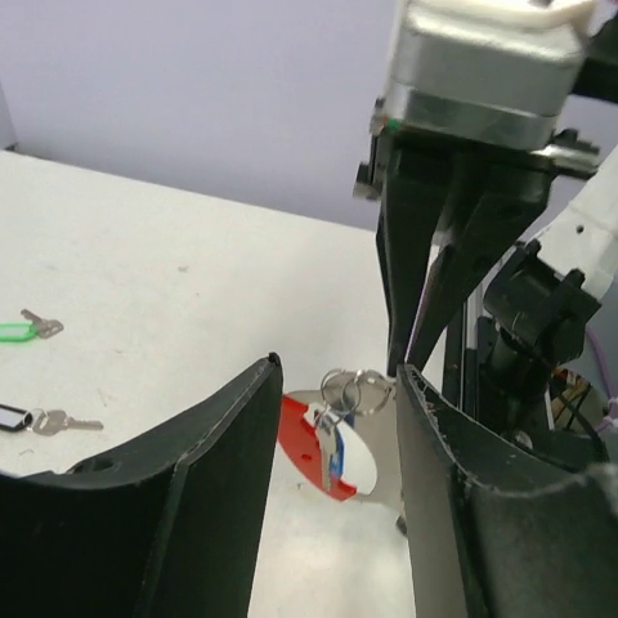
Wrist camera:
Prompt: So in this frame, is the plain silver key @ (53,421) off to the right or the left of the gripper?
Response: left

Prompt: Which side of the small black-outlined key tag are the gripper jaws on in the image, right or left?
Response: right

